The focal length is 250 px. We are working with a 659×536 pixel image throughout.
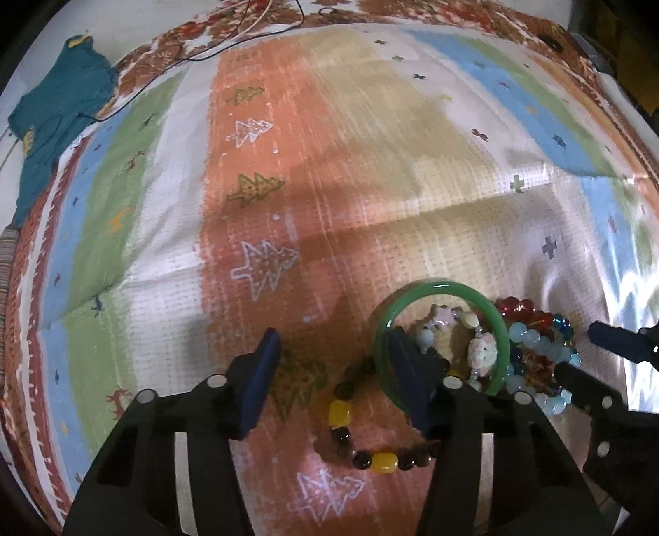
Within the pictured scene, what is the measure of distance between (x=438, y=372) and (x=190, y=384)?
0.129 m

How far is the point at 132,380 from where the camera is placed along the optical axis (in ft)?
0.385

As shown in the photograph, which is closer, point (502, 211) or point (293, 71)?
point (502, 211)

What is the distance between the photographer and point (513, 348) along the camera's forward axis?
116 millimetres

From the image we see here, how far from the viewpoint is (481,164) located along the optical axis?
0.158 meters

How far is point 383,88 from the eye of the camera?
0.199 m

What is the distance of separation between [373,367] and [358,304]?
0.034 meters

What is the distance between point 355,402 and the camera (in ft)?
0.379

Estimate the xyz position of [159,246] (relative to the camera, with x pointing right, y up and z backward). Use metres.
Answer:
(-0.125, 0.018, -0.150)

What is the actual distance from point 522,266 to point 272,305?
157mm

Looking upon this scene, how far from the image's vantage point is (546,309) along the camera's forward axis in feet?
0.398

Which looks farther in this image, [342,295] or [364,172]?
[364,172]

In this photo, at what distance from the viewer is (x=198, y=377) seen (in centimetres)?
12.0

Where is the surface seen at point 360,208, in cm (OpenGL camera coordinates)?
(1.6, 3.9, -15.2)

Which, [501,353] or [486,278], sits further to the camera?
[486,278]

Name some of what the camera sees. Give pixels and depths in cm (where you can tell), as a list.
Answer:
- yellow-and-brown bead bracelet [371, 447]
- green bangle [495, 324]
- teal garment [54, 111]
- pale charm bracelet [480, 351]
- striped cloth [371, 165]: 16.3 cm

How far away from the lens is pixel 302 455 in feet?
0.341

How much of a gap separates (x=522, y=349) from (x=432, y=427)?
0.320ft
